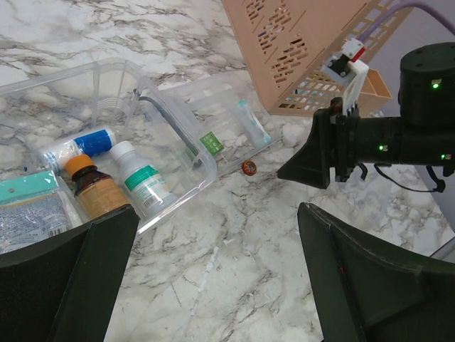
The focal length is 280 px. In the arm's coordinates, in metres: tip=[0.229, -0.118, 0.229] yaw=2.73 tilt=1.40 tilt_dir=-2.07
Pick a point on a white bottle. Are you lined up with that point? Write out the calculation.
White bottle: pixel (141, 178)
Going straight down, the gripper lands at: (136, 273)
Error right in the picture ≈ -0.019 m
Error up in the picture ≈ 0.098 m
Picture right, in the arm's axes = (cos(yaw), sin(yaw)) = (cos(2.73), sin(2.73)) = (-0.916, 0.400)
Picture up, in the arm's axes = (-sin(yaw), cos(yaw)) = (-0.400, -0.916)
Move = error right × picture right + error up × picture up = -0.019 × (-0.916, 0.400) + 0.098 × (-0.400, -0.916) = (-0.022, -0.097) m
Goal = tip + move = (0.229, -0.118) + (-0.022, -0.097) = (0.207, -0.215) m
Distance to move = √((-0.022)² + (-0.097)²) = 0.099 m
Lined up (within 0.02 m)? 0.099 ≥ 0.02, so no
